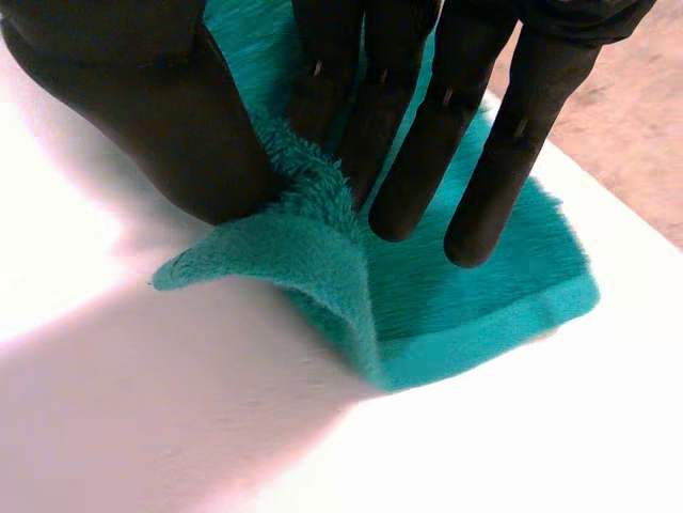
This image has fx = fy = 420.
What is the distance between the camera and the point at (658, 181)?
1: 35.9 centimetres
2: 51.5 centimetres
-> 2: 51.5 centimetres
At what distance from the camera does the point at (285, 455) appear?
1: 4.8 centimetres
2: 15.2 centimetres
3: 10.4 centimetres
4: 7.1 centimetres
-> 3: 10.4 centimetres
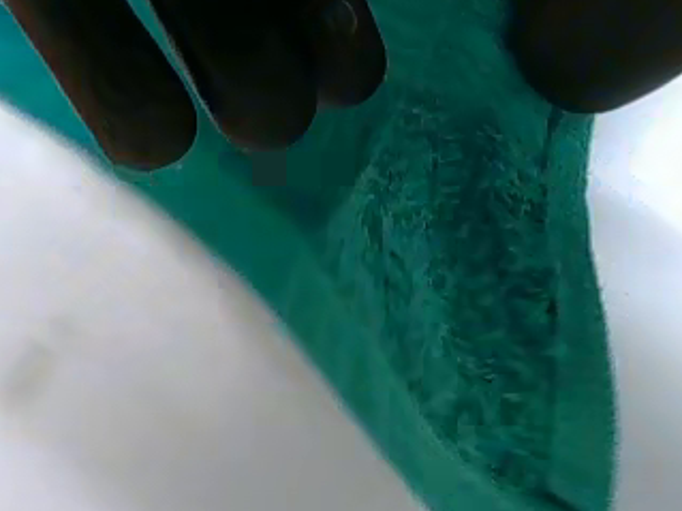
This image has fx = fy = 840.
What is the distance between the camera and the point at (646, 298)?
1: 38.6 centimetres
2: 19.9 centimetres
-> 2: 19.9 centimetres
At what distance from the camera does the point at (313, 435) appear?
1: 39.3 centimetres
2: 6.6 centimetres
3: 21.7 centimetres
4: 12.0 centimetres
-> 3: 21.7 centimetres
